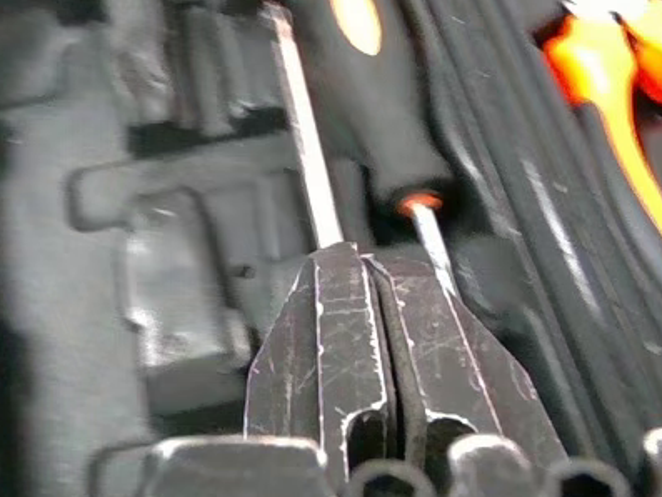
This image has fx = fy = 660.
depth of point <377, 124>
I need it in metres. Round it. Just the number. 0.16
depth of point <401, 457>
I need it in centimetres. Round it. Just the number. 7
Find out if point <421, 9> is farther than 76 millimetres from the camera yes
